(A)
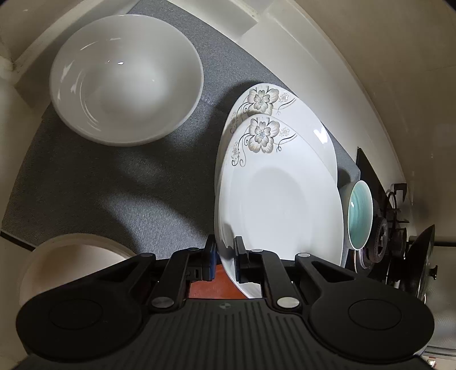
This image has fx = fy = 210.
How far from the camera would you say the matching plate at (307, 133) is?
255 mm
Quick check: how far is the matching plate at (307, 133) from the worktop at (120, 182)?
224 mm
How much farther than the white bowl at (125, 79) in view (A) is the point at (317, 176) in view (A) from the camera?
66 mm
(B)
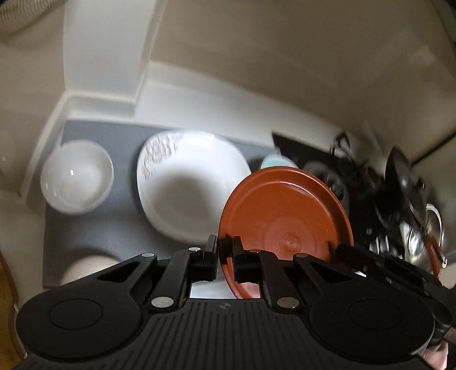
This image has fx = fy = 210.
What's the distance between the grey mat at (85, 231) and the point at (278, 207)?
266 mm
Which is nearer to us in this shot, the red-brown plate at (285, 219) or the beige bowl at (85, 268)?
the red-brown plate
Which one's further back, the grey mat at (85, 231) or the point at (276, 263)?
the grey mat at (85, 231)
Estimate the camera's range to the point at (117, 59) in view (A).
155 mm
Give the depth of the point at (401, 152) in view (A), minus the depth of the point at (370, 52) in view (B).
72 mm
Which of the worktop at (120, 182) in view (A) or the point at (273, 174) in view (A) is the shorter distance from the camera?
the worktop at (120, 182) in view (A)
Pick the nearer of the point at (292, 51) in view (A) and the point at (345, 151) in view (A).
the point at (292, 51) in view (A)
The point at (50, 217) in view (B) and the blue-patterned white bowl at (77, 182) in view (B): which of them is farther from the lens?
the blue-patterned white bowl at (77, 182) in view (B)
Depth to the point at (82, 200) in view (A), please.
148 mm
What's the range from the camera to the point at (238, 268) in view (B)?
101 mm
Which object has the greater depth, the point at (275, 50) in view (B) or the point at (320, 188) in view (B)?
the point at (275, 50) in view (B)
